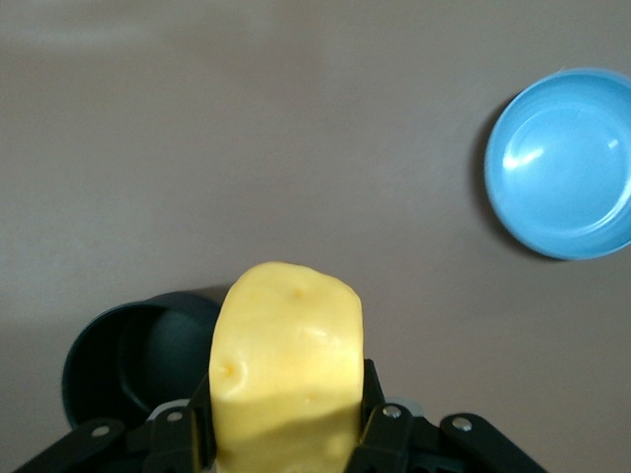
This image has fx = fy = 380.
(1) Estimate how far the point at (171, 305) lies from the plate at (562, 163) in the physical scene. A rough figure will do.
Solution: roughly 44 cm
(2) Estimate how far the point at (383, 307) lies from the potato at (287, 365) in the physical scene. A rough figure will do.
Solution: roughly 33 cm
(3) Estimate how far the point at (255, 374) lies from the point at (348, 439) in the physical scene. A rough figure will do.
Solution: roughly 4 cm
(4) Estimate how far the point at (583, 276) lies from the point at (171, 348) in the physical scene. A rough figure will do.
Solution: roughly 47 cm
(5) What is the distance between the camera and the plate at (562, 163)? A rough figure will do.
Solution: roughly 41 cm
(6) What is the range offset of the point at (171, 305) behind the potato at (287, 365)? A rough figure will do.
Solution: roughly 24 cm
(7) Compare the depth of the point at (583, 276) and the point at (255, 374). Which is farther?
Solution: the point at (583, 276)
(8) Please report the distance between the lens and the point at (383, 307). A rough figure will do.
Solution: roughly 43 cm
